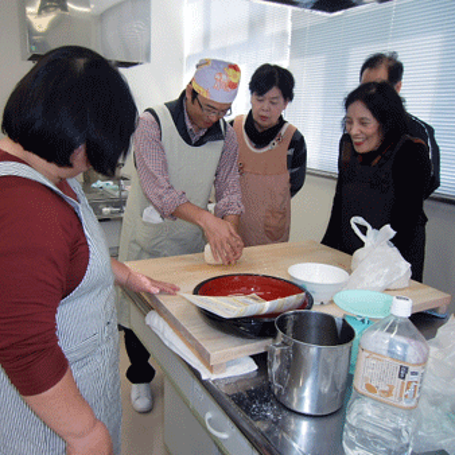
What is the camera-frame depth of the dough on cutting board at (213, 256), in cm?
125.8
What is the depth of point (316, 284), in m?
1.122
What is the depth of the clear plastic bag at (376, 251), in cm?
107.4
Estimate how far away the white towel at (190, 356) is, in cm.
84.6
